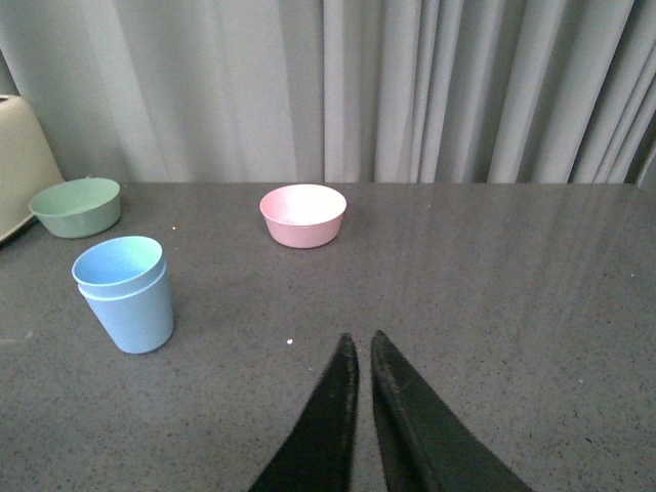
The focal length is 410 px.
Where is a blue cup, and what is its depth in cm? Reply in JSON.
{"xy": [124, 289], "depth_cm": 34.7}
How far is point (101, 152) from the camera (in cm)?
73.9
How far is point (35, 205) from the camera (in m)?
0.589
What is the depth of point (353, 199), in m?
0.690
